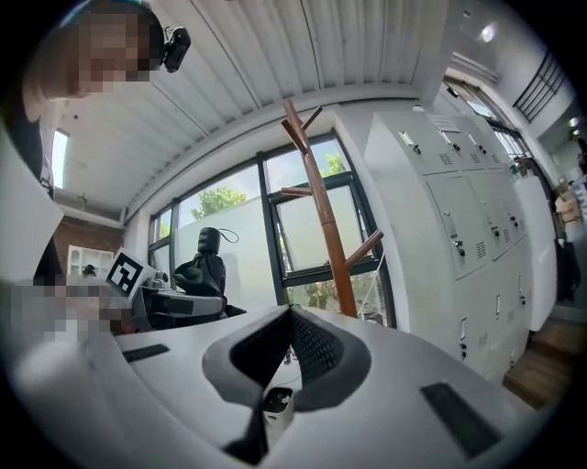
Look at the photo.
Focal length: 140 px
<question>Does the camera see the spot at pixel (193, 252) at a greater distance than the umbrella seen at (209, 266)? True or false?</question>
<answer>true</answer>
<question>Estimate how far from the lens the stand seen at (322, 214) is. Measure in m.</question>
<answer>The stand seen at (322, 214) sits about 0.280 metres away.</answer>
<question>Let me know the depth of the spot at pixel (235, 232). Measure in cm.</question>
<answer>Approximately 144.9 centimetres.</answer>
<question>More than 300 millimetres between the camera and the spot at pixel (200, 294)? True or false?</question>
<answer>false</answer>
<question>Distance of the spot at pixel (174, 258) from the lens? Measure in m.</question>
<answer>1.656 metres.</answer>
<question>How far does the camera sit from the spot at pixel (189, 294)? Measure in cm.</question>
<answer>Looks like 17.2 centimetres.</answer>
